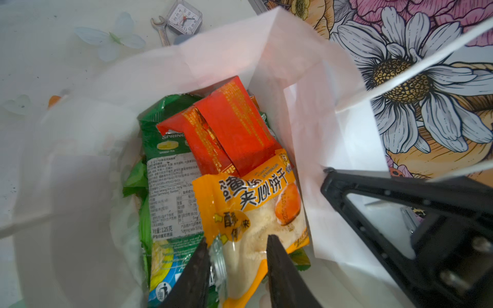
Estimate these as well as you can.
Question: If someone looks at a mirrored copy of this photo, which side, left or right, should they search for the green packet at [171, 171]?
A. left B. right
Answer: B

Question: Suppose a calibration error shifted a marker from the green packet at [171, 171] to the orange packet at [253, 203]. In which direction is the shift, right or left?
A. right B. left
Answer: A

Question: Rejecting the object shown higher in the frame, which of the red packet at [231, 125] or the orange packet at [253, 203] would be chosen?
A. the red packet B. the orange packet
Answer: B

